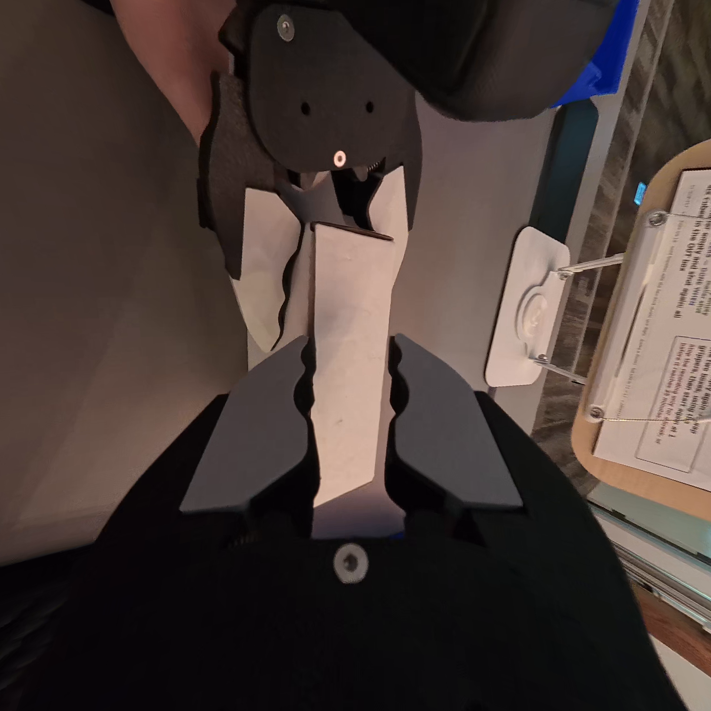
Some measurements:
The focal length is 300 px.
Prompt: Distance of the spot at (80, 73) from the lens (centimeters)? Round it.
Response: I'd estimate 16 cm.

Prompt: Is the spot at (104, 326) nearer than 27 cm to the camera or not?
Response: Yes

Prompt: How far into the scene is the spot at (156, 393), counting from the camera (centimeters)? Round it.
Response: The depth is 21 cm.

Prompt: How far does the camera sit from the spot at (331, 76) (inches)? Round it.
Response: Maybe 4 in.

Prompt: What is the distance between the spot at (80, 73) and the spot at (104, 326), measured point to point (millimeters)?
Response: Around 134 mm.

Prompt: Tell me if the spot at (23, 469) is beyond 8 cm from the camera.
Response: Yes

